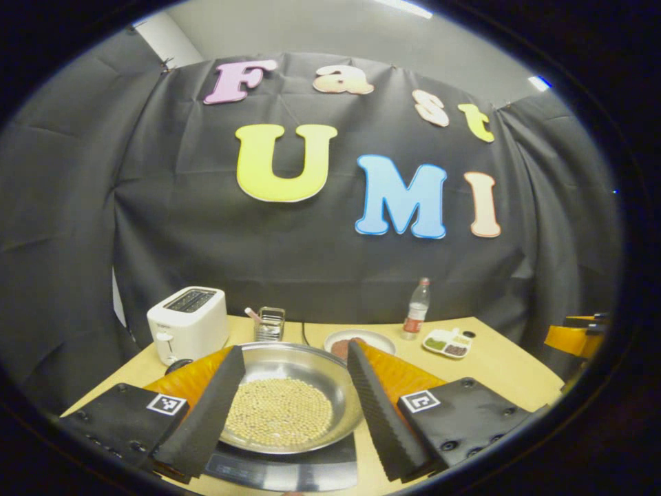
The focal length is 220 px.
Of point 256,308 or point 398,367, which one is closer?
point 398,367

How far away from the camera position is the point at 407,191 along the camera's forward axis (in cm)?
78.9

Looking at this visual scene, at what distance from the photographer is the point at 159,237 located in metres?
0.639

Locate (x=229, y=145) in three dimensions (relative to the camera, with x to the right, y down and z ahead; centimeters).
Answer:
(-34.3, -42.5, 65.1)

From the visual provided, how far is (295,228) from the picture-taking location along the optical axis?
28.93 inches

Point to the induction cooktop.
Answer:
(282,472)

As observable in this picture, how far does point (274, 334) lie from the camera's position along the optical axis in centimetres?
58.3

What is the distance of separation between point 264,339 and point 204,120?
36.89 inches

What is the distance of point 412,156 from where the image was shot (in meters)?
0.785

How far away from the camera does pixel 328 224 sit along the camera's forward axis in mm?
754

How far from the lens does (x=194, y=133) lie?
624mm

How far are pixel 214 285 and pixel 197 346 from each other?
1.219 ft

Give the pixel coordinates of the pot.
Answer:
(290, 386)

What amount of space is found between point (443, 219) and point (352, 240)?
40.6cm

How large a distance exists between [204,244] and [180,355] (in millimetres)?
458

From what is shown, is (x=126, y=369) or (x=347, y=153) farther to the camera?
(x=347, y=153)

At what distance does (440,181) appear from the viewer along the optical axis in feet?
2.644

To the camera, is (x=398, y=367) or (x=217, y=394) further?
(x=398, y=367)

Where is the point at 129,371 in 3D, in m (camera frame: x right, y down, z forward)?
(-0.453, 0.342, 0.269)
